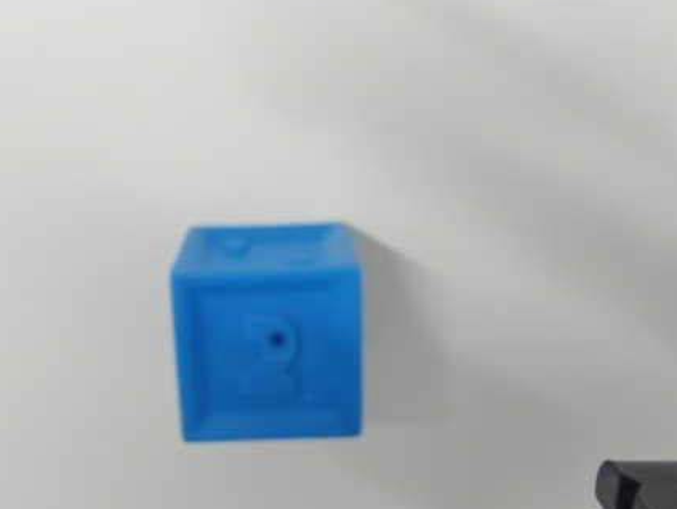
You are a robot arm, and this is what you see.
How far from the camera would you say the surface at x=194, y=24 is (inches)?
approx. 10 in
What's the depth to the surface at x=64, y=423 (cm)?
approx. 29 cm
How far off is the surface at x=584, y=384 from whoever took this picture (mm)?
approx. 294 mm
